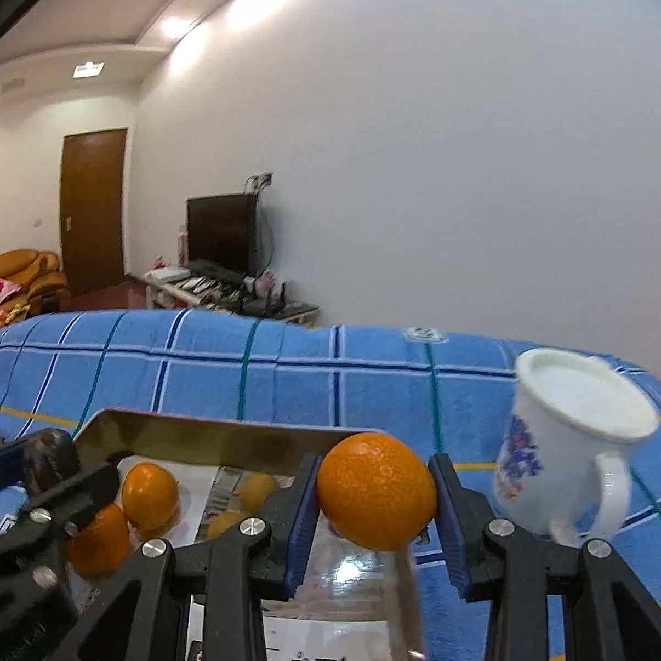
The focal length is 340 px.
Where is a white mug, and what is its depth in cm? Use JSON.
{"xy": [567, 448], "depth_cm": 15.0}
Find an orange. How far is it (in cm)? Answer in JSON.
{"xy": [376, 490], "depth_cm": 9.3}
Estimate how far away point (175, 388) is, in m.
0.25
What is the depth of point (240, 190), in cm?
163.5
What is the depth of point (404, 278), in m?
1.25
